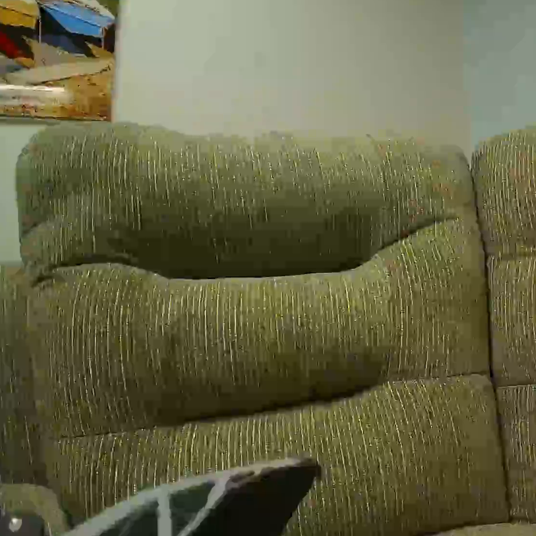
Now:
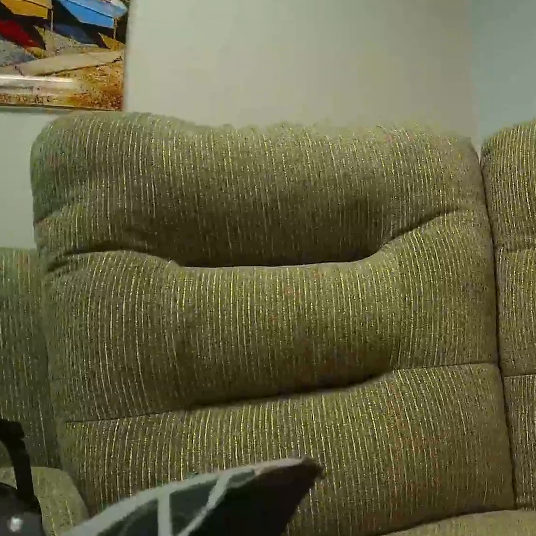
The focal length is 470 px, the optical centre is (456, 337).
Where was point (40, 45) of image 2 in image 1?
[28, 55]
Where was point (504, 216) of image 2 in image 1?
[495, 225]
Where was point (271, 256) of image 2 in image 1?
[259, 267]
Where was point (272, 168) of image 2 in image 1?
[259, 178]
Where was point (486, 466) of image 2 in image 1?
[478, 479]
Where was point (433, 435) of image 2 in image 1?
[424, 448]
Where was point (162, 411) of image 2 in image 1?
[148, 427]
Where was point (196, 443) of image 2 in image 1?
[182, 459]
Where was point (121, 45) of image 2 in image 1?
[109, 54]
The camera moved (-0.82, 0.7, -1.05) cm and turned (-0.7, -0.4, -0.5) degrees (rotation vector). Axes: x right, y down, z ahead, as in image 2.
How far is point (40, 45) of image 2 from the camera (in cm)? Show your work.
Same point in image 1: (28, 55)
Lens distortion: too large to triangulate
Depth by eye ≈ 77.7 cm
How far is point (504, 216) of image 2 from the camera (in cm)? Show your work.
Same point in image 1: (495, 225)
Lens distortion: small
With the camera's turn undone = (495, 225) rotated by (0.7, 0.4, 0.5) degrees = (499, 219)
Shift in x = 499 - 504 = -5 px, too small to triangulate
Depth by eye ≈ 79.2 cm
